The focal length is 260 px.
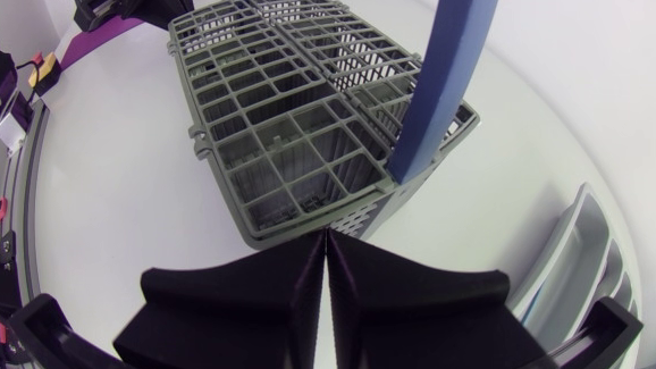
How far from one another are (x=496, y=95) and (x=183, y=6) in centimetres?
45.9

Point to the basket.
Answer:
(283,123)

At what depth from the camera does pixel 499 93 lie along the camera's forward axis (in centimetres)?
35.4

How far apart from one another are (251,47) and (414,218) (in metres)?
0.200

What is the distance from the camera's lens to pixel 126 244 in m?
0.187

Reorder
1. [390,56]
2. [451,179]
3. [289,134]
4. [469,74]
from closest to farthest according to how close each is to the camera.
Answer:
[469,74], [289,134], [390,56], [451,179]

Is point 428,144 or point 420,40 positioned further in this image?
point 420,40

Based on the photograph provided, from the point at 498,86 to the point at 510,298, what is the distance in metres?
0.356

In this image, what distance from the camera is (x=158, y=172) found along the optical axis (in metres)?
0.228

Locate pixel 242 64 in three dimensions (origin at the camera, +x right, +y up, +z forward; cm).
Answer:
(-5.3, 7.4, 14.1)

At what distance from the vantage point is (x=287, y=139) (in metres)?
0.120

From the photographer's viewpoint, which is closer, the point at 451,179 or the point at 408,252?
the point at 408,252

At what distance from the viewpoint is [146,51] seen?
1.082ft

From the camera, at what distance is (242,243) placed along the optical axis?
20.6 cm

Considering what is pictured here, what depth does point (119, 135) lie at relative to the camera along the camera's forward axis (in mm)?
243

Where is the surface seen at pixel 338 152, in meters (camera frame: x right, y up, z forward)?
(0.005, 0.015, 0.124)

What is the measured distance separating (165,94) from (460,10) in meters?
0.349

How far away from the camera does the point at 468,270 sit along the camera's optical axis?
0.211 meters
